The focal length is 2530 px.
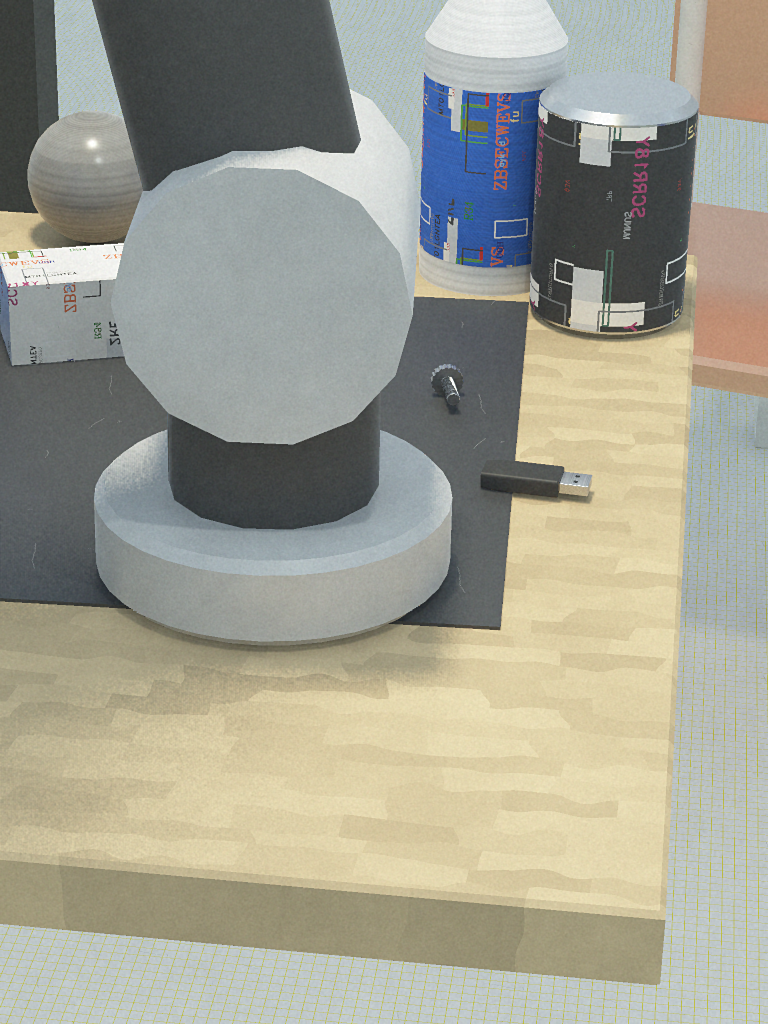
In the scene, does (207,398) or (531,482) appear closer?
(207,398)

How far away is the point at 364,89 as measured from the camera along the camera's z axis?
459.0cm

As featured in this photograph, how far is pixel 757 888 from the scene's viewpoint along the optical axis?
2.370 m

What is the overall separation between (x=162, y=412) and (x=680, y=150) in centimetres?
26.9

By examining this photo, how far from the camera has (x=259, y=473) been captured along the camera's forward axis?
92.2cm

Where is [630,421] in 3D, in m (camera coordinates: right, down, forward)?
(0.108, -0.040, 1.113)

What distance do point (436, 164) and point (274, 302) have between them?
371 mm

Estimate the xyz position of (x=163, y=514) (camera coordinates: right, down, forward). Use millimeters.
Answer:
(-82, 1, 941)

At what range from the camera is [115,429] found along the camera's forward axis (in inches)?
42.96

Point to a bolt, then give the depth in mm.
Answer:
(447, 382), 1118 mm

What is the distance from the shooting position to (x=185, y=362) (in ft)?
2.904

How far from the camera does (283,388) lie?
888 mm

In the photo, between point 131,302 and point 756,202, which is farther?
point 756,202

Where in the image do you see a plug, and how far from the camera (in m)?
[533, 479], 1.038 m

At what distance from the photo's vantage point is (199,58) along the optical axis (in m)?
0.853

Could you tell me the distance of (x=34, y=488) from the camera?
103.8cm

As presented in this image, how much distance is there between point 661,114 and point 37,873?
51.2 centimetres

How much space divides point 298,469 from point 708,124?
11.925 feet

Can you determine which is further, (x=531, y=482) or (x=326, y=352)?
(x=531, y=482)
